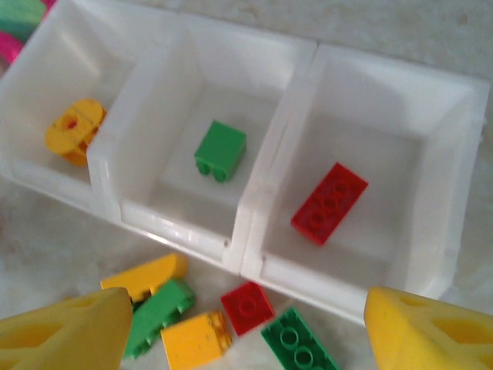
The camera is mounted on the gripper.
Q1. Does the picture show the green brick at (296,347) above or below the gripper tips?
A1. below

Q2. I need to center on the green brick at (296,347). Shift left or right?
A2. right

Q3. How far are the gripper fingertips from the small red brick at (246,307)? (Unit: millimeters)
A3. about 147 mm

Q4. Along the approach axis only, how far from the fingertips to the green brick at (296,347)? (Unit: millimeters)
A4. about 78 mm

